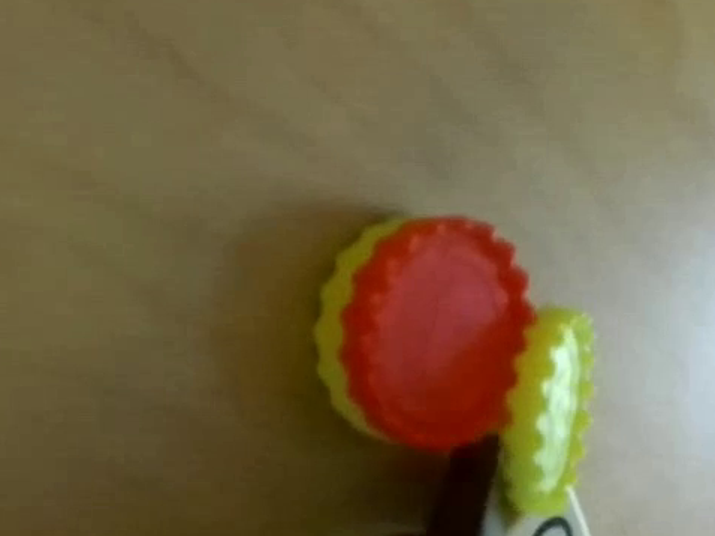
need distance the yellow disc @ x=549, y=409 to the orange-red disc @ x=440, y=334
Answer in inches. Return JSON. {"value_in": 0.7}
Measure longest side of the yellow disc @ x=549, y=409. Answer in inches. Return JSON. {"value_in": 1.2}
